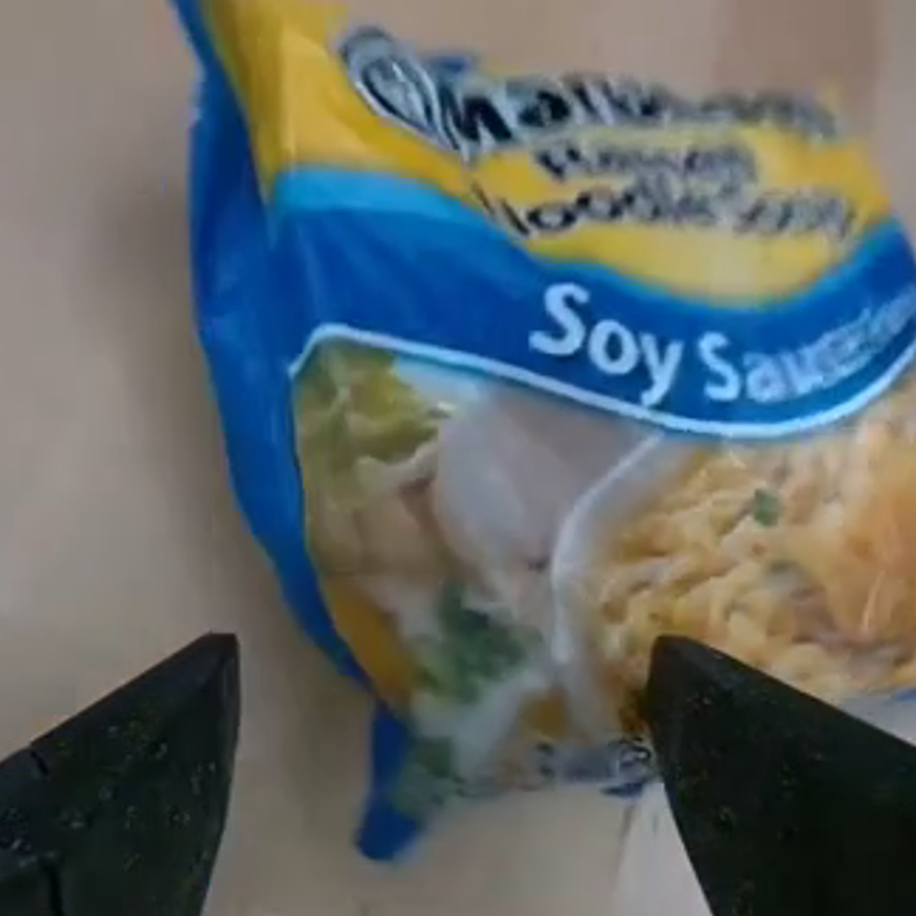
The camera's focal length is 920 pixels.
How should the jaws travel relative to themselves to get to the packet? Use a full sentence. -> For the tool tip to get to the packet, move it 0.020 m to the right, 0.028 m up and 0.012 m forward.
